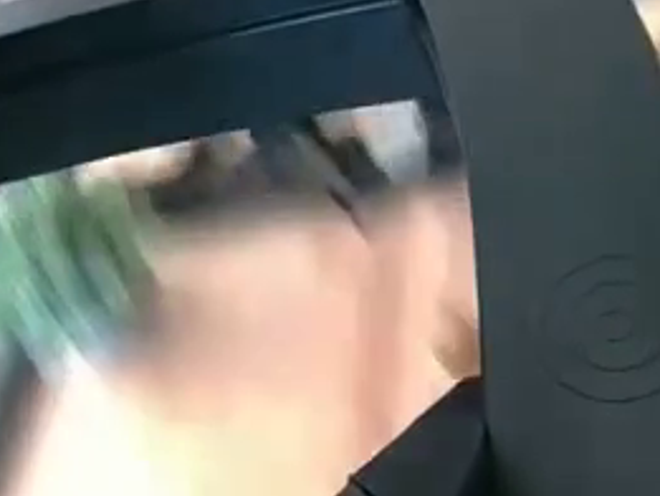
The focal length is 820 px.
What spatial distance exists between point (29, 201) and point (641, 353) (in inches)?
22.93

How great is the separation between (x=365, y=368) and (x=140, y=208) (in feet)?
0.70

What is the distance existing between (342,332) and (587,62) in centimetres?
51.3

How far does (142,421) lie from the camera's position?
640mm

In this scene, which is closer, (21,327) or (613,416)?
(613,416)

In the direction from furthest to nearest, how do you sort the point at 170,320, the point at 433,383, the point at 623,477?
the point at 170,320 → the point at 433,383 → the point at 623,477

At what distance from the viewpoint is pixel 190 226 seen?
0.76m

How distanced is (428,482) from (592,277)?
1.33 inches

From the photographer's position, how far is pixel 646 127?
0.10 m

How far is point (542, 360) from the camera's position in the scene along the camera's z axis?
0.09m

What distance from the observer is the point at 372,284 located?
632 mm

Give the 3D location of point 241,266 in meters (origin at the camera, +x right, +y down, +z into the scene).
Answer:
(-0.068, 0.016, 0.700)

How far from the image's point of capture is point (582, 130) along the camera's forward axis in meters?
0.10

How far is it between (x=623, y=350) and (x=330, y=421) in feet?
1.64

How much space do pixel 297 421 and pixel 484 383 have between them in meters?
0.51

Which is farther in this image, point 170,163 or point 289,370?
point 170,163

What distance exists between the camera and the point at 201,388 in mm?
637

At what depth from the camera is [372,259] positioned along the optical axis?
2.131ft

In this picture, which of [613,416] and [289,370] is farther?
[289,370]

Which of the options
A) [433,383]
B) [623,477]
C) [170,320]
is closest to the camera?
[623,477]

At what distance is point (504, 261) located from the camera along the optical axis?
9.7 cm

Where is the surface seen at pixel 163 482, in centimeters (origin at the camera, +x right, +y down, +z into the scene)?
(-11.1, 16.2, 59.7)

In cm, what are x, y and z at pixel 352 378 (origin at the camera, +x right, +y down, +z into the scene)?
(1.8, 9.2, 58.7)
